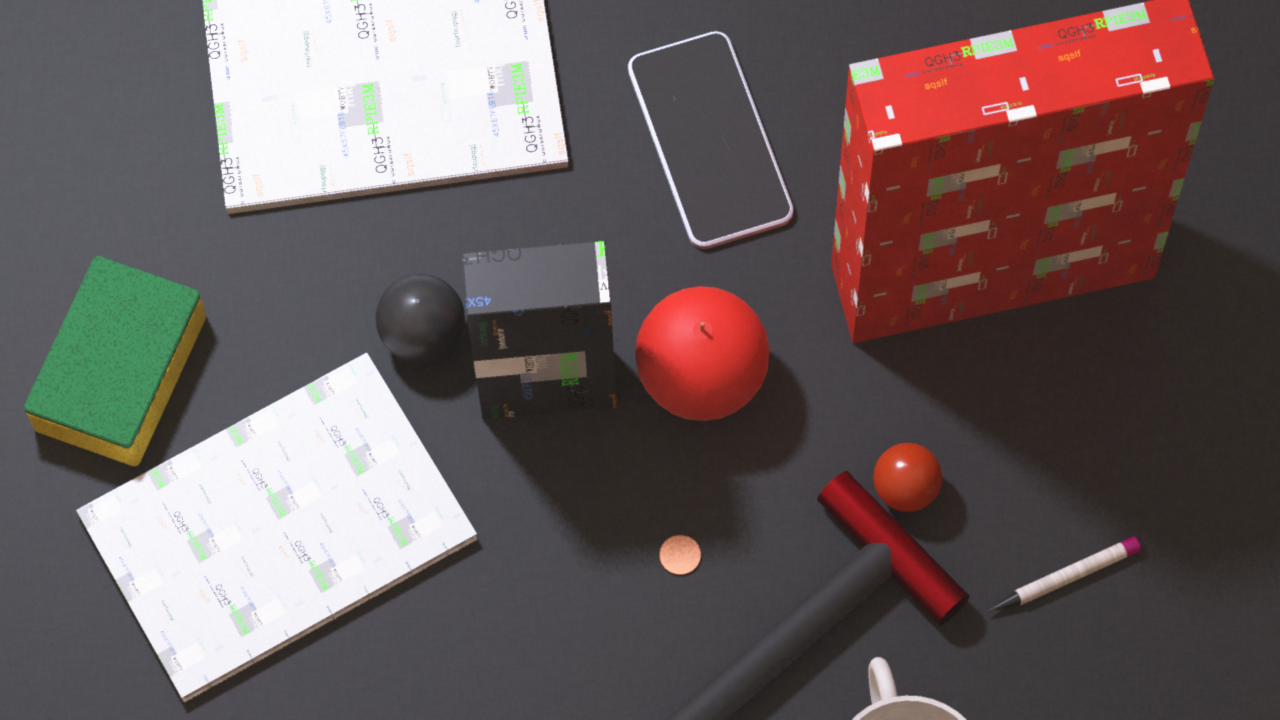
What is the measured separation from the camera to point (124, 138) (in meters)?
2.362

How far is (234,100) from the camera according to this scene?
2.360 m

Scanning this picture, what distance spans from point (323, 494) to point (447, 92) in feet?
0.950

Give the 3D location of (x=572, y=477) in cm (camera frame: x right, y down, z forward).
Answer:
(-4.3, 7.4, 226.9)

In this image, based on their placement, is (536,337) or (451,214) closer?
(536,337)

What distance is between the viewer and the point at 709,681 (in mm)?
2197

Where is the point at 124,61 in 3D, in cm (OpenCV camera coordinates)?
(-34.2, -19.8, 238.4)

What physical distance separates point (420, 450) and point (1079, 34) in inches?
19.82

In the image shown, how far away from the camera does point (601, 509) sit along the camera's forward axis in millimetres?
2260

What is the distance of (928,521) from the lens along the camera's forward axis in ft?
7.397

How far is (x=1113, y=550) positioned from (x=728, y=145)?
1.204ft

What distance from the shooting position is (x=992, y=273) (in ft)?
7.363

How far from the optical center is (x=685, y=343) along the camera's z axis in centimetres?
222.0

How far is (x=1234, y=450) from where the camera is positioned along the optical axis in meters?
2.270

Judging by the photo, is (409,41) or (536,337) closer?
(536,337)

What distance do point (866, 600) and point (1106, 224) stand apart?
0.276 m
